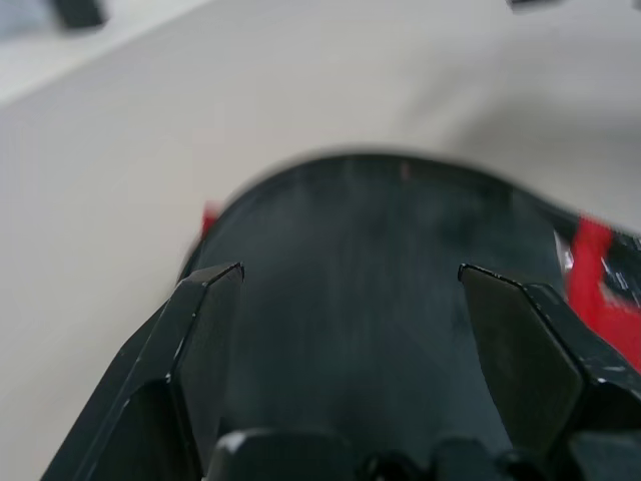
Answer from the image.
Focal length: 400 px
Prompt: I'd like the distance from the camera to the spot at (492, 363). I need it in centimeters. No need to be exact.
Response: 9

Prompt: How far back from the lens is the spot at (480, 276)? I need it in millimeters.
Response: 95

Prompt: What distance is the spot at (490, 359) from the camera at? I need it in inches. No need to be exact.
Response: 3

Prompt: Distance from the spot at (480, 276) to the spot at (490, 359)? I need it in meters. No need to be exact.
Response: 0.02

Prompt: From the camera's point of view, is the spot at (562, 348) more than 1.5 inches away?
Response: yes

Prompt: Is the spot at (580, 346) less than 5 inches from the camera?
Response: yes

